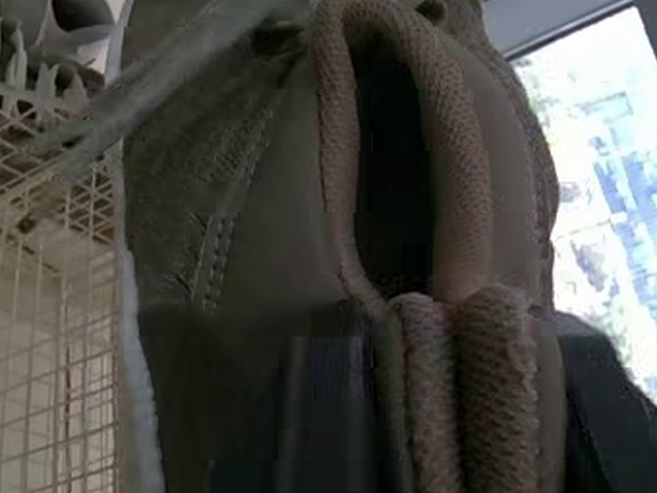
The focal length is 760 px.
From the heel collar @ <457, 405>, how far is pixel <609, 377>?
1.5 centimetres
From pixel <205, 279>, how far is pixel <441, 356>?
4.4 centimetres
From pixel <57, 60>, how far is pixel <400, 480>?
36.5 centimetres
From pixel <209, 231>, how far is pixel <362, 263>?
2.5 centimetres
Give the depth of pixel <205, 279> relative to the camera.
10.6 centimetres
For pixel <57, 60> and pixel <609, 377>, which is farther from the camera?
pixel <57, 60>
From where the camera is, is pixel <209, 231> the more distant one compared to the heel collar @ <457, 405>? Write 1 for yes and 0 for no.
1
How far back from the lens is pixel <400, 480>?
6.4 centimetres
